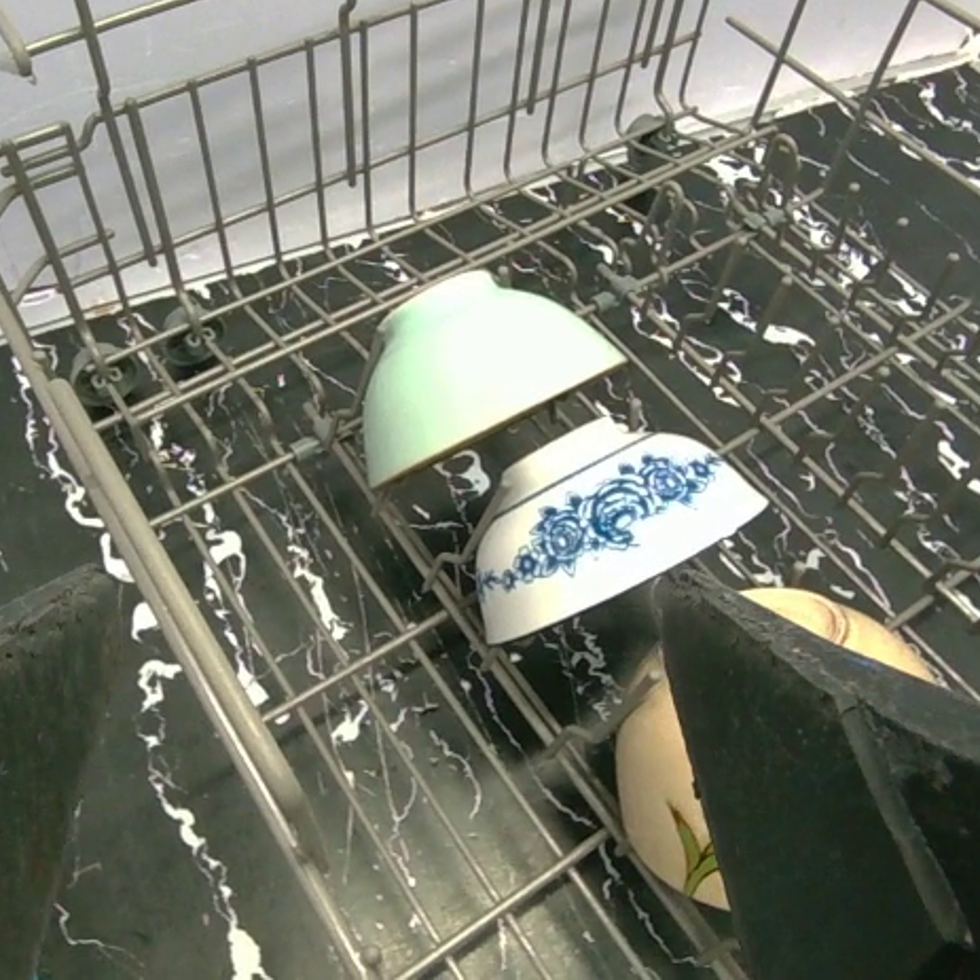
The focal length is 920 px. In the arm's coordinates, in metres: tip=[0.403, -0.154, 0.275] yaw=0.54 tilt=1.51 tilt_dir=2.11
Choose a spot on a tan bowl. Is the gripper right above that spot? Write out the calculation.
Tan bowl: pixel (659, 809)
Where the gripper would land: (372, 912)
Offset right in the image ~ 0.089 m
Offset up in the image ~ 0.012 m
Image right, in the arm's axes = (cos(yaw), sin(yaw)) = (cos(0.54), sin(0.54)) = (0.858, 0.514)
Image up, in the arm's axes = (-sin(yaw), cos(yaw)) = (-0.514, 0.858)
Move = offset right * image right + offset up * image up = 0.089 * (0.858, 0.514) + 0.012 * (-0.514, 0.858) = (0.070, 0.056) m
Target = tip + move = (0.403, -0.154) + (0.070, 0.056) = (0.473, -0.098) m
Length of the move = sqrt(0.070**2 + 0.056**2) = 0.090 m
Lined up (within 0.02 m)? 0.090 >= 0.02, so no
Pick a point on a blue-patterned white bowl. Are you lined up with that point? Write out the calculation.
Blue-patterned white bowl: pixel (621, 498)
Where the gripper would land: (372, 912)
Offset right in the image ~ 0.080 m
Offset up in the image ~ 0.102 m
Image right, in the arm's axes = (cos(yaw), sin(yaw)) = (cos(0.54), sin(0.54)) = (0.858, 0.514)
Image up, in the arm's axes = (-sin(yaw), cos(yaw)) = (-0.514, 0.858)
Move = offset right * image right + offset up * image up = 0.080 * (0.858, 0.514) + 0.102 * (-0.514, 0.858) = (0.016, 0.129) m
Target = tip + move = (0.403, -0.154) + (0.016, 0.129) = (0.419, -0.025) m
Length of the move = sqrt(0.016**2 + 0.129**2) = 0.130 m
Lined up (within 0.02 m)? 0.130 >= 0.02, so no
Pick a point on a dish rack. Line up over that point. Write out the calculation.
Dish rack: pixel (197, 233)
Where the gripper would land: (372, 912)
Offset right in the image ~ -0.095 m
Offset up in the image ~ 0.303 m
Image right, in the arm's axes = (cos(yaw), sin(yaw)) = (cos(0.54), sin(0.54)) = (0.858, 0.514)
Image up, in the arm's axes = (-sin(yaw), cos(yaw)) = (-0.514, 0.858)
Move = offset right * image right + offset up * image up = -0.095 * (0.858, 0.514) + 0.303 * (-0.514, 0.858) = (-0.237, 0.211) m
Target = tip + move = (0.403, -0.154) + (-0.237, 0.211) = (0.166, 0.057) m
Length of the move = sqrt((-0.237)**2 + 0.211**2) = 0.317 m
Lined up already (within 0.02 m)? 0.317 >= 0.02, so no
